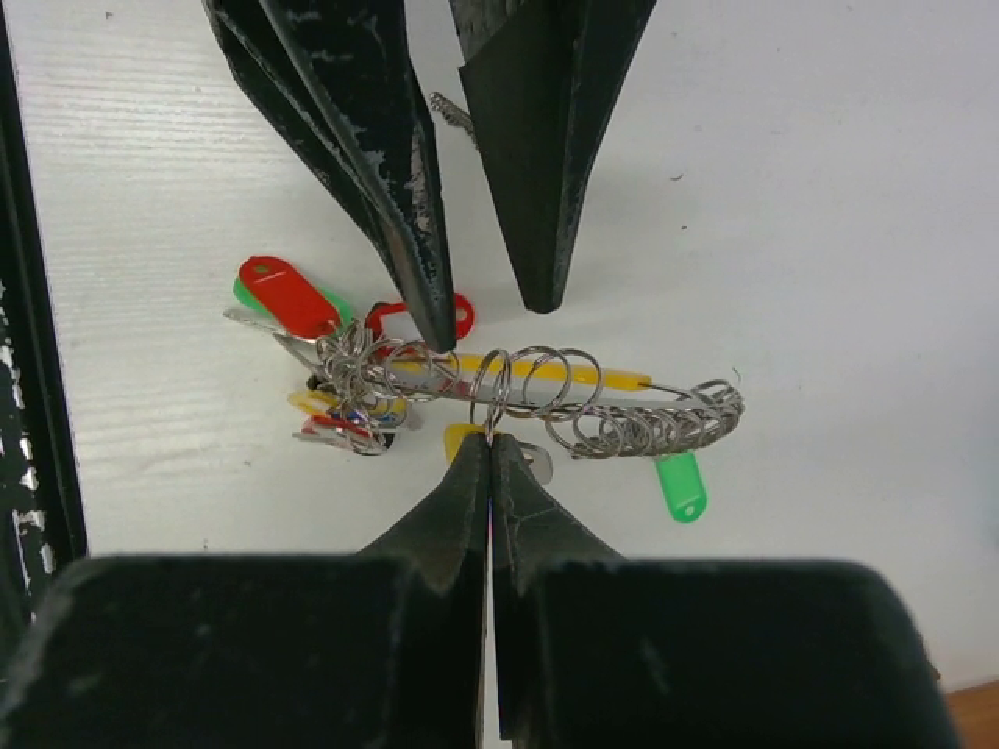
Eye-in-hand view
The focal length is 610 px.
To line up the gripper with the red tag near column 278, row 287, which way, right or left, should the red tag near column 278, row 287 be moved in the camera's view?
Right
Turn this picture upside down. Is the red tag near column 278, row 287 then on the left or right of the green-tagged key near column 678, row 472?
Right
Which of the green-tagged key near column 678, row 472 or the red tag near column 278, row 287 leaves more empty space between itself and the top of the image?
The green-tagged key
